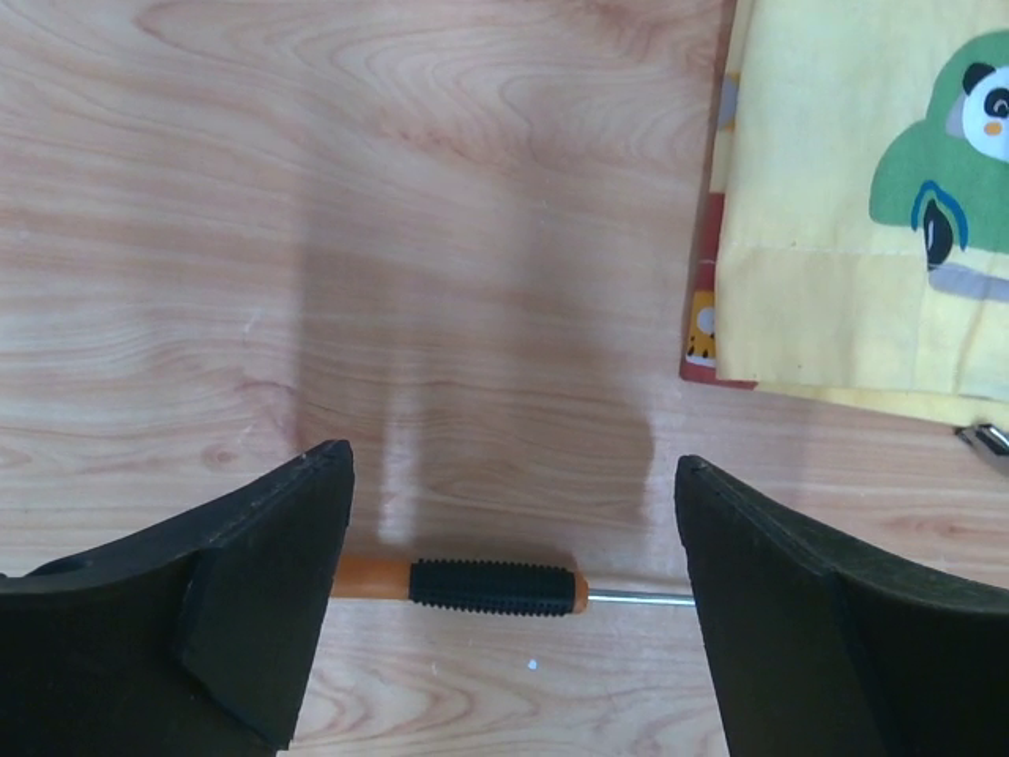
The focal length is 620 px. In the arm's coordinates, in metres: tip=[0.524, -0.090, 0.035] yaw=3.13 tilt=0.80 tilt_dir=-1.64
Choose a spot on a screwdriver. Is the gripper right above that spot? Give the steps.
Screwdriver: at (453, 584)
Going straight down, the gripper lands at: (508, 450)
Offset right in the picture ≈ -0.014 m
Offset up in the picture ≈ -0.033 m
Picture right, in the arm's axes = (cos(yaw), sin(yaw)) = (cos(3.13), sin(3.13)) = (-1.000, 0.012)
Picture up, in the arm's axes = (-sin(yaw), cos(yaw)) = (-0.012, -1.000)
Move = offset right × picture right + offset up × picture up = -0.014 × (-1.000, 0.012) + (-0.033) × (-0.012, -1.000) = (0.014, 0.033) m
Target = tip + move = (0.524, -0.090) + (0.014, 0.033) = (0.538, -0.057) m
Distance to move = √(0.014² + 0.033²) = 0.036 m
Lined up (within 0.02 m)? 0.036 ≥ 0.02, so no
